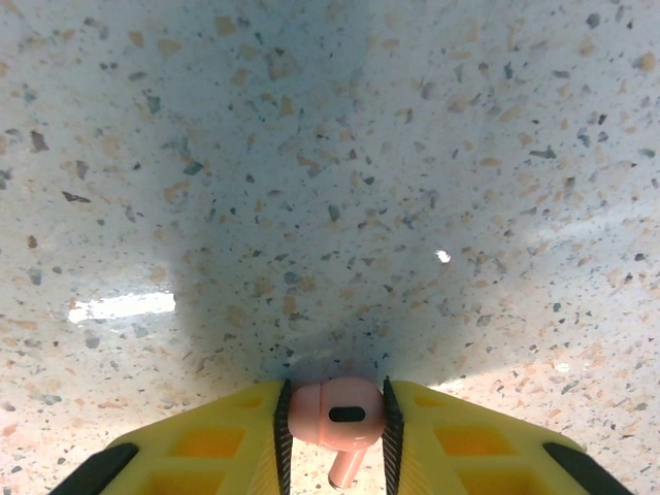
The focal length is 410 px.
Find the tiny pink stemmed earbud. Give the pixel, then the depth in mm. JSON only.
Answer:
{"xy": [335, 415], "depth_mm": 83}

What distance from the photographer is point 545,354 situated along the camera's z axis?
0.099m

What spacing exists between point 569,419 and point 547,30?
0.324ft

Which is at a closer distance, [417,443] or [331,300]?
[417,443]

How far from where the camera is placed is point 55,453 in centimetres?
9.2

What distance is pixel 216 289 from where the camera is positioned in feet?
0.262

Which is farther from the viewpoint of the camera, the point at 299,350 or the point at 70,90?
the point at 299,350

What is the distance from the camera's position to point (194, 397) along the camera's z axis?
0.090 metres

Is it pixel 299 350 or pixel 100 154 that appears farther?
pixel 299 350

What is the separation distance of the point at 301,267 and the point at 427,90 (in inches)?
1.57

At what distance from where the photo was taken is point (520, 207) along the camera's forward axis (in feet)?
0.266

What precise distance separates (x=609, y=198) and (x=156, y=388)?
0.105 metres

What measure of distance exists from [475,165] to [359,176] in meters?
0.022

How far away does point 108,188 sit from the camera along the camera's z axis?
6.9 cm

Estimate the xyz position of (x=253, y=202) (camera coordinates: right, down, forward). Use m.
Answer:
(-0.014, -0.009, 0.073)

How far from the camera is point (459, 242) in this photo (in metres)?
0.083

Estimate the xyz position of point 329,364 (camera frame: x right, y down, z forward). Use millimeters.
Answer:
(0, 26, 91)

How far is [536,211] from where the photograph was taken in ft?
0.268
